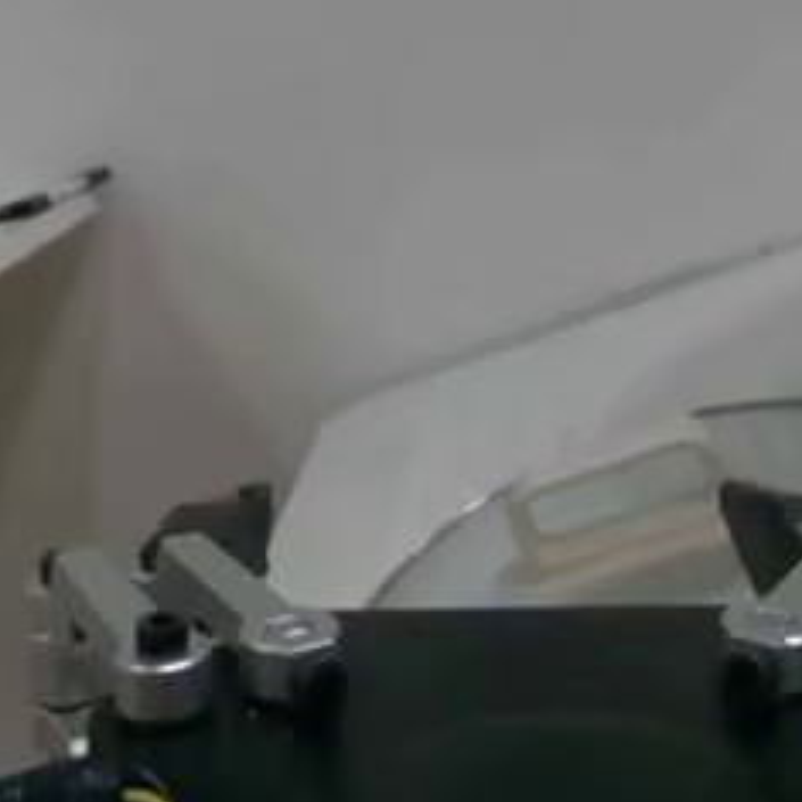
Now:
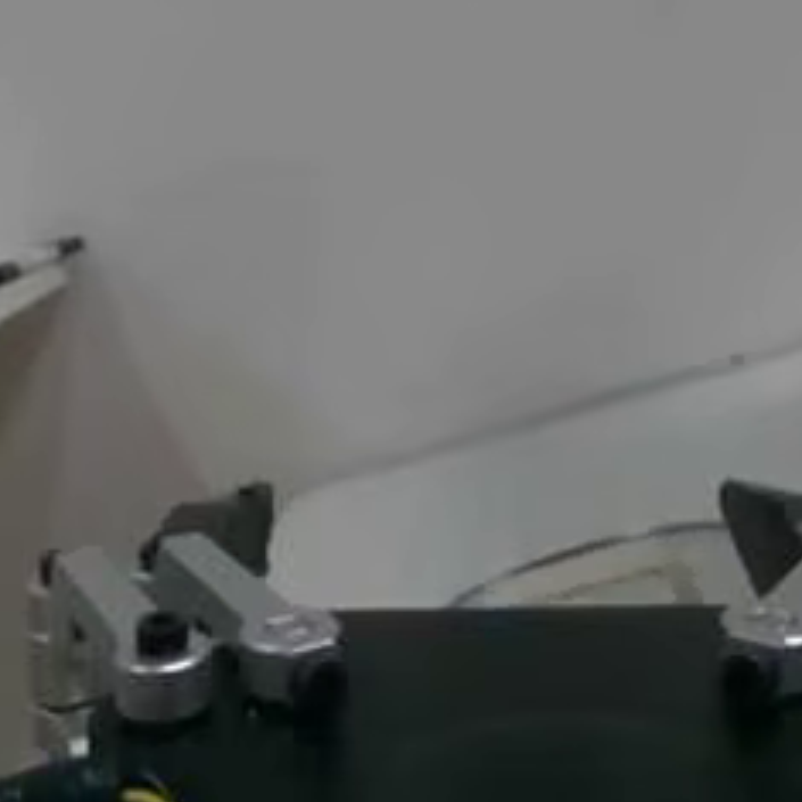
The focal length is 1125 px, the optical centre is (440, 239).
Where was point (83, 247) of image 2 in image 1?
[110, 176]
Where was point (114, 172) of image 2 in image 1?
[135, 97]
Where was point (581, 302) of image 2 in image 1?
[608, 198]
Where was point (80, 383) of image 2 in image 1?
[118, 309]
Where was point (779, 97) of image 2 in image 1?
out of view
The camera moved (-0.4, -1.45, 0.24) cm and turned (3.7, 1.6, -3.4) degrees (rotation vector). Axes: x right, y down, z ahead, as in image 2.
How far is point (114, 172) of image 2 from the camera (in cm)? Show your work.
In image 1: (135, 97)
Lens distortion: small
Without the rotation = (135, 97) rotated by (-3.7, -1.6, 3.4) degrees = (110, 151)
Parallax in y = 151 − 172 = -21 px
Pixels from centre = 151 − 239 = -88 px
Depth = (focal length × move down − pixels from centre × move ahead) ÷ parallax = (1125 × (-1.45) − (-88) × 0.24) ÷ (-21) = (-1631.25 − (-21.12)) ÷ (-21) = -1610.13 ÷ (-21) = 76.7 cm
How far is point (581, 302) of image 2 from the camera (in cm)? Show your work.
In image 1: (608, 198)
Lens distortion: small
Without the rotation = (608, 198) rotated by (-3.7, -1.6, 3.4) degrees = (576, 280)
Parallax in y = 280 − 302 = -22 px
Pixels from centre = 280 − 239 = 41 px
Depth = (focal length × move down − pixels from centre × move ahead) ÷ parallax = (1125 × (-1.45) − 41 × 0.24) ÷ (-22) = (-1631.25 − 9.84) ÷ (-22) = -1641.09 ÷ (-22) = 74.6 cm
